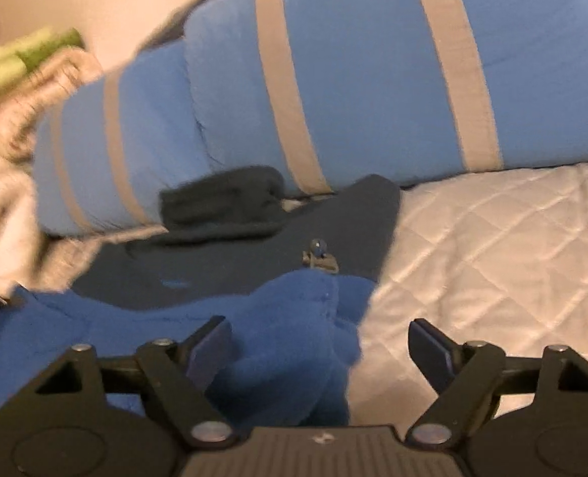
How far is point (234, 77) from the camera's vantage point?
1.513ft

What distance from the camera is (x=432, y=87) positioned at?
347 mm

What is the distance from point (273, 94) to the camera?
440 mm

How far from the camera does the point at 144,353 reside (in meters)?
0.087

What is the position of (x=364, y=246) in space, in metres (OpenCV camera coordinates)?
(0.058, 0.007, 0.304)

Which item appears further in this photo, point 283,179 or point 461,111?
point 283,179

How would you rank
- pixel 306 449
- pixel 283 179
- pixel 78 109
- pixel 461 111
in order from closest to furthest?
1. pixel 306 449
2. pixel 461 111
3. pixel 283 179
4. pixel 78 109

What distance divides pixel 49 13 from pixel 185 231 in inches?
43.94

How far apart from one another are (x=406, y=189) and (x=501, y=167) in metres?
0.119

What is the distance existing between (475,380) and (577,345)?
17.2cm

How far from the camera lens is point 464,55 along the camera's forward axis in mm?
317

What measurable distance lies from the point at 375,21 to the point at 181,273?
0.351 m

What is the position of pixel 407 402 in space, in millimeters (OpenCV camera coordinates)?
(68, 100, 207)

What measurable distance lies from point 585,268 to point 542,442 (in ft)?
0.789

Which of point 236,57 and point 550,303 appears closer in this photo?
point 550,303

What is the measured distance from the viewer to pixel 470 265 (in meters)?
0.272

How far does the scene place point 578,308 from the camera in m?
0.195

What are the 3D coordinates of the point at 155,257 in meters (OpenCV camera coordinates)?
(-0.180, 0.025, 0.466)

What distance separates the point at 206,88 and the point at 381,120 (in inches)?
10.11

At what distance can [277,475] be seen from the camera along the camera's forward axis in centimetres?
4.8

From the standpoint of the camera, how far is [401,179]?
1.370 feet

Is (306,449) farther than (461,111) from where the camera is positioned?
No

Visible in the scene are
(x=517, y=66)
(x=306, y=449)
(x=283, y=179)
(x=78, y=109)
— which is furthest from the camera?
(x=78, y=109)
